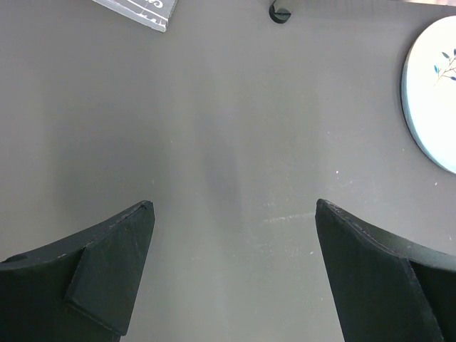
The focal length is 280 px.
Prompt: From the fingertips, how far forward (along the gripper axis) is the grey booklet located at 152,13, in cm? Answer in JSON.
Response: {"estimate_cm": 19.0}

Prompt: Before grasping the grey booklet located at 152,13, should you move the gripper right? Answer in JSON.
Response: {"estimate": false}

